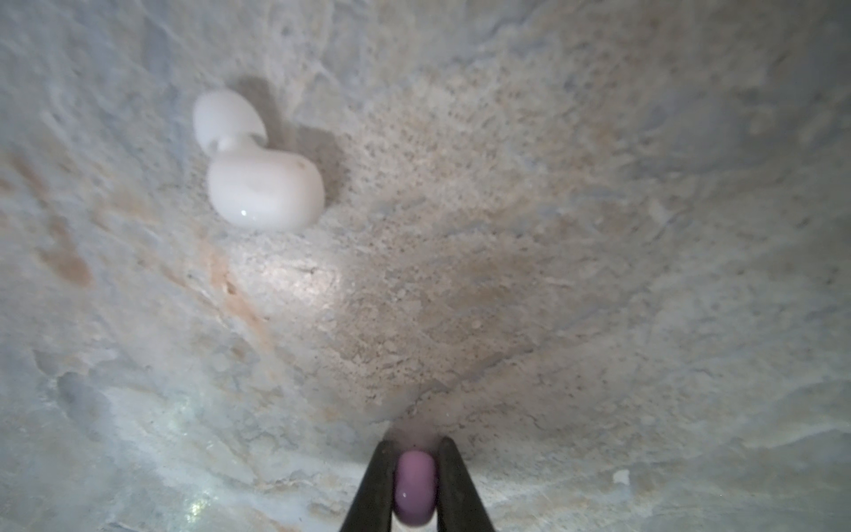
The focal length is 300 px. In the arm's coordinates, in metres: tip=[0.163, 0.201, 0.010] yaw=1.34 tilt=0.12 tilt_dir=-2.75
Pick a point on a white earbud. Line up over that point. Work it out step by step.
White earbud: pixel (264, 185)
Where the gripper would land: (406, 458)
Gap right in the image: about -0.025 m
Gap up in the image: about 0.078 m
Image right, in the arm's axes = (cos(yaw), sin(yaw)) = (cos(1.34), sin(1.34)) = (0.229, 0.973)
Image up, in the arm's axes = (-sin(yaw), cos(yaw)) = (-0.973, 0.229)
Move = gap right * image right + gap up * image up = -0.025 * (0.229, 0.973) + 0.078 * (-0.973, 0.229) = (-0.082, -0.006) m
New position = tip + move = (0.163, 0.201) + (-0.082, -0.006) = (0.081, 0.195) m
Length of the move = sqrt((-0.082)^2 + (-0.006)^2) = 0.082 m
Lined up already (within 0.02 m)? 0.082 >= 0.02, so no
